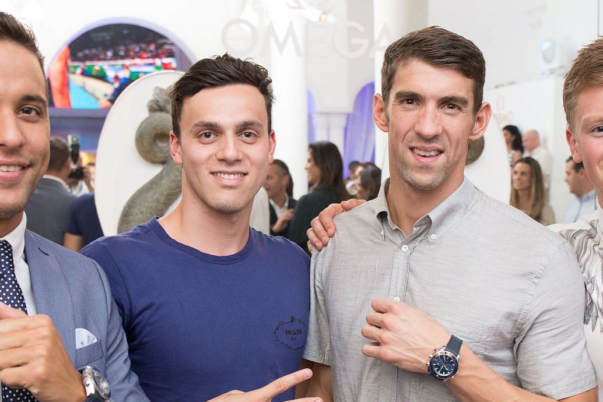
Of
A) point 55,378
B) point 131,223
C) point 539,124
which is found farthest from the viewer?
point 539,124

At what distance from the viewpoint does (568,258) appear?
5.51 feet

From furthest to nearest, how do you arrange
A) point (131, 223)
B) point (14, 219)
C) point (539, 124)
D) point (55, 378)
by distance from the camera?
point (539, 124)
point (131, 223)
point (14, 219)
point (55, 378)

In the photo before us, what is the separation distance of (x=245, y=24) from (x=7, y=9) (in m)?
1.60

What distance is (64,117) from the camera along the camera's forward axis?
14039 mm

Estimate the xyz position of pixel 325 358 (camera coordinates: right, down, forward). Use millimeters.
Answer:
(61, 396, 1878)

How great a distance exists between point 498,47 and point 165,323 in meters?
4.87

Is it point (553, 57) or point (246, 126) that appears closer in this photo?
point (246, 126)

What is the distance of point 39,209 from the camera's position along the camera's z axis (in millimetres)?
4420

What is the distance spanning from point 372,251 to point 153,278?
52 centimetres

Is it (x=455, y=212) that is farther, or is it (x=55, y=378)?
(x=455, y=212)

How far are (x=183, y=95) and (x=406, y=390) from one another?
0.89 metres

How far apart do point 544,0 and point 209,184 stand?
196 inches

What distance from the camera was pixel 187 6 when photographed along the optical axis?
5985 mm

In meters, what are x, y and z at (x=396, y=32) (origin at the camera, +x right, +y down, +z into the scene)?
(0.66, -1.16, 5.34)

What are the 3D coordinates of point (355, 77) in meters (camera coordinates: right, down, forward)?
(0.37, -0.84, 5.24)

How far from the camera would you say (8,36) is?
1405mm

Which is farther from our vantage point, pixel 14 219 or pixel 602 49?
pixel 602 49

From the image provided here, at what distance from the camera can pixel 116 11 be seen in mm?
6413

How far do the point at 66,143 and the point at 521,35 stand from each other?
11.4 feet

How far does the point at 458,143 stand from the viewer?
1723 mm

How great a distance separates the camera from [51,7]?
18.8 feet

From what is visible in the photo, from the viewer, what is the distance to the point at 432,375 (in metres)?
1.49
